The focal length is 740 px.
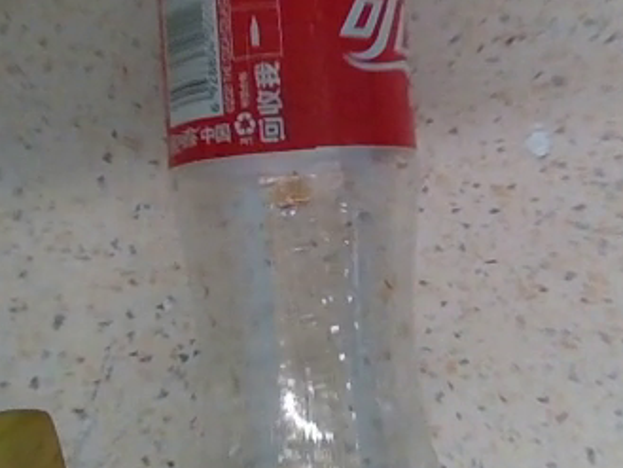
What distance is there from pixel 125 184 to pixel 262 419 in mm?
88

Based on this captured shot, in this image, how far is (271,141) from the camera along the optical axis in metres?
0.16

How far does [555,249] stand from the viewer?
21.6 centimetres

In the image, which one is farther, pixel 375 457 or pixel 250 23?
pixel 375 457

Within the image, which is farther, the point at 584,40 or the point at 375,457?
the point at 584,40

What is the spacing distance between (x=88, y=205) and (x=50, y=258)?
0.02 m

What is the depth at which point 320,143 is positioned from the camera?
15.7 cm

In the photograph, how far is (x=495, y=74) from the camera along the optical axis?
0.22 meters

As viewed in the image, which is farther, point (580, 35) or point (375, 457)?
point (580, 35)

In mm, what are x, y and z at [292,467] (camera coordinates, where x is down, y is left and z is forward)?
(51, 4, 168)

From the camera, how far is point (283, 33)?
0.513ft

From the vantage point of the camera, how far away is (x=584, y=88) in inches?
8.47

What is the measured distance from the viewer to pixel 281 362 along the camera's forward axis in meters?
0.17

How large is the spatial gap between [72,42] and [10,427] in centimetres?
15.7

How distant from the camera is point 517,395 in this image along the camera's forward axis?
0.713 feet

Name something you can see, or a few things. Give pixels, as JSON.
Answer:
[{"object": "clear red-labelled plastic bottle", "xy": [288, 207]}]

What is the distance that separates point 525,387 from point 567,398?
0.52 inches

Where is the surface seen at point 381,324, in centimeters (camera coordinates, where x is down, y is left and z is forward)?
(2.2, -1.8, 18.3)
